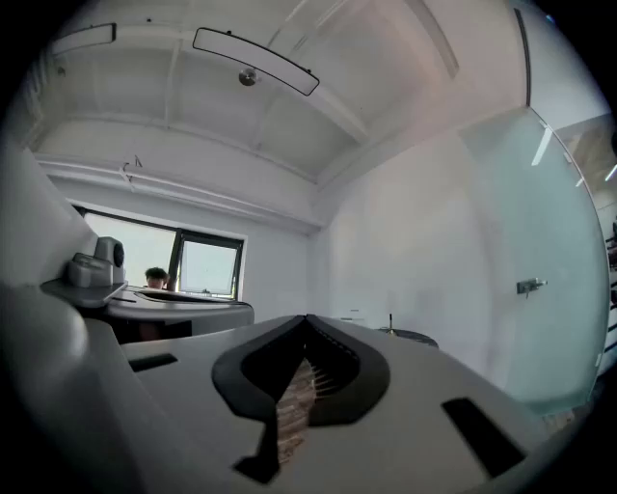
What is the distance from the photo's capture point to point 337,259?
192.0 centimetres

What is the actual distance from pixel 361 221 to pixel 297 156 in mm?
1720

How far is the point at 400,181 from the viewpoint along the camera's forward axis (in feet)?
4.356

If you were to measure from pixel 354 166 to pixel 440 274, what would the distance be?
1872mm

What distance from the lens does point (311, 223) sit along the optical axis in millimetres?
2092

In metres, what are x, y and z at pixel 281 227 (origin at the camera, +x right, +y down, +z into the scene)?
(-0.429, -0.283, 2.266)

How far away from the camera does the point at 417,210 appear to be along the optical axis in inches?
45.73

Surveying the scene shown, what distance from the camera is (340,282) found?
180.4 cm

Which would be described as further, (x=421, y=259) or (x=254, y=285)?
(x=254, y=285)

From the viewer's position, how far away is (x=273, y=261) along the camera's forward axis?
208.0 centimetres

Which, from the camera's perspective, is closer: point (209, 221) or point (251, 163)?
point (209, 221)

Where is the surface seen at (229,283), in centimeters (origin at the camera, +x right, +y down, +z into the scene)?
(-120.8, 58.0, 202.8)

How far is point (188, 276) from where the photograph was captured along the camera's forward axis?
5.568 ft

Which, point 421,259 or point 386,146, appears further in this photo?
point 386,146

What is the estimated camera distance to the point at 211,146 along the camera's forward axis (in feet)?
5.708

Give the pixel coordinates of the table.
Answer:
(410,336)

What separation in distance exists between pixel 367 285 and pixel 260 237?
1.546 m

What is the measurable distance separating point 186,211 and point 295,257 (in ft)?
5.544
